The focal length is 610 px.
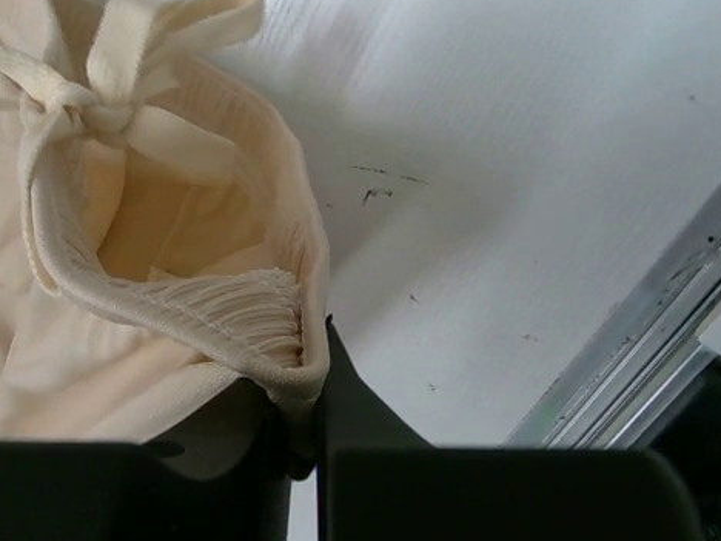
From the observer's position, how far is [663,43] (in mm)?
251

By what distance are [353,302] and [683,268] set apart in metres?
0.160

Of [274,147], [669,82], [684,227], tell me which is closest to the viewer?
[274,147]

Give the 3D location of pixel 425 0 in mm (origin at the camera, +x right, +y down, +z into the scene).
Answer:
(27, -114, 255)

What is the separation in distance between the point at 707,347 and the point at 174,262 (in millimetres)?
247

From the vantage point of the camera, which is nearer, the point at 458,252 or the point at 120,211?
the point at 120,211

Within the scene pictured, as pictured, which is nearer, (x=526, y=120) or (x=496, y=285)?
(x=526, y=120)

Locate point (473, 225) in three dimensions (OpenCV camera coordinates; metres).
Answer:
(0.053, -0.021, 0.285)

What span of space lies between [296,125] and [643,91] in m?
0.150

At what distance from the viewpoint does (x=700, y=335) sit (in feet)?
0.941

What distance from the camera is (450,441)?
0.325 meters

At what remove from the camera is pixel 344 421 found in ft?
0.283

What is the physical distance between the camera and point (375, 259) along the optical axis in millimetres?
295

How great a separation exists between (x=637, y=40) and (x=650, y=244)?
0.292 feet

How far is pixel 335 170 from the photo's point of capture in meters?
0.283

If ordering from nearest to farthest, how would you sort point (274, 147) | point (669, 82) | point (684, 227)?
point (274, 147)
point (669, 82)
point (684, 227)

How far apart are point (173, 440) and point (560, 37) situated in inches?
9.39

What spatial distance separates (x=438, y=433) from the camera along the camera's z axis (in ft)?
1.065

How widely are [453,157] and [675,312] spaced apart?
138 millimetres

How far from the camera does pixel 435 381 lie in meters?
0.314

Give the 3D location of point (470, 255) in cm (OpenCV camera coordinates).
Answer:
(5.2, -0.7, 28.9)

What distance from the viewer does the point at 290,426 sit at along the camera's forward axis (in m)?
0.085

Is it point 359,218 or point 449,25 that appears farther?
point 359,218
